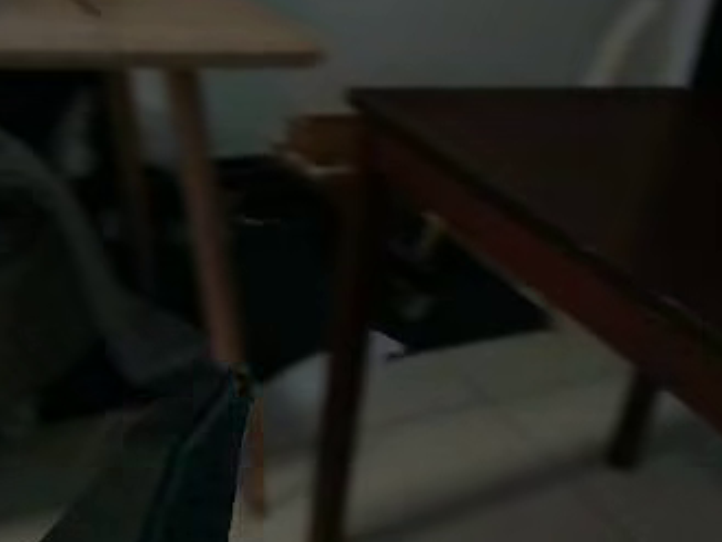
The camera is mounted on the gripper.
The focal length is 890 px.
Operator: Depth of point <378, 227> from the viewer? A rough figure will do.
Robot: about 39 in
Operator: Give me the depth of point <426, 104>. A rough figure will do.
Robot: about 37 in
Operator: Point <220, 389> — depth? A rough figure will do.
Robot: about 4 in
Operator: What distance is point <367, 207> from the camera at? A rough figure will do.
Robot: about 38 in
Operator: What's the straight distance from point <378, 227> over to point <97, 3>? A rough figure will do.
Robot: about 18 in
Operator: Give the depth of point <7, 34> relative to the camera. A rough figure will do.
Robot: about 36 in
